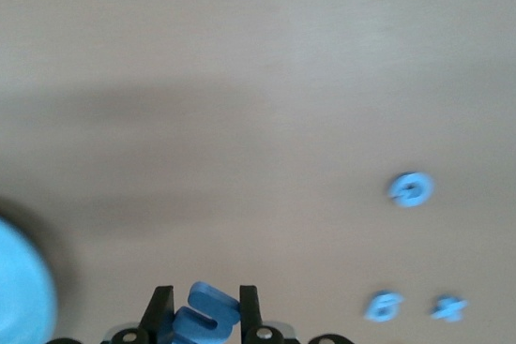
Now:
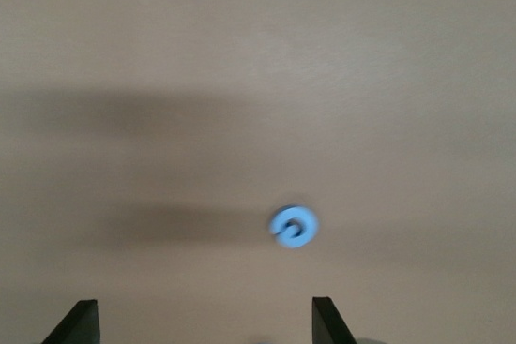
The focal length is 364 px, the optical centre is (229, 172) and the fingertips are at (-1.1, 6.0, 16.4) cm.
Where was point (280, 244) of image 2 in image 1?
[399, 205]
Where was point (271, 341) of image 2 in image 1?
[393, 287]
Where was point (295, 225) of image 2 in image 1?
[414, 188]
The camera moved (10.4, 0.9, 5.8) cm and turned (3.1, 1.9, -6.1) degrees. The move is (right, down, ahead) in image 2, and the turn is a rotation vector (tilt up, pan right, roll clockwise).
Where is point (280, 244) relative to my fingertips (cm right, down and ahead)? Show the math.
In image 1: (399, 205)
Lens distortion: small
Corrected for the turn = (399, 205) rotated by (-3.1, -1.9, 6.1) degrees = (380, 241)
Parallax in x = 380 − 280 = 100 px
Pixels from centre = 380 − 229 = 151 px
Depth = (focal length × move right − pixels from centre × move ahead) / parallax = (364 × 10.4 − 151 × 5.8) / 100 = (3785.6 − 875.8) / 100 = 2909.8 / 100 = 29.1 cm
Right of the camera = (x − centre x) × depth / focal length = (280 − 229) × 29.1 / 364 = 4.1 cm
Down from the camera = (y − centre y) × depth / focal length = (244 − 172) × 29.1 / 364 = 5.8 cm
From the fingertips = (right, down, depth) − fingertips = (4.1, 5.8, 29.1) − (-1.1, 6.0, 16.4) = (5.2, -0.2, 12.7) cm
Between the fingers? no
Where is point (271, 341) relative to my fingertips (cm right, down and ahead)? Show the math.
In image 1: (393, 287)
Lens distortion: small
Corrected for the turn = (393, 287) rotated by (-3.1, -1.9, 6.1) degrees = (368, 324)
Parallax in x = 368 − 271 = 97 px
Pixels from centre = 368 − 229 = 139 px
Depth = (focal length × move right − pixels from centre × move ahead) / parallax = (364 × 10.4 − 139 × 5.8) / 97 = (3785.6 − 806.2) / 97 = 2979.4 / 97 = 30.7 cm
Right of the camera = (x − centre x) × depth / focal length = (271 − 229) × 30.7 / 364 = 3.5 cm
Down from the camera = (y − centre y) × depth / focal length = (341 − 172) × 30.7 / 364 = 14.3 cm
From the fingertips = (right, down, depth) − fingertips = (3.5, 14.3, 30.7) − (-1.1, 6.0, 16.4) = (4.6, 8.3, 14.3) cm
Between the fingers? no
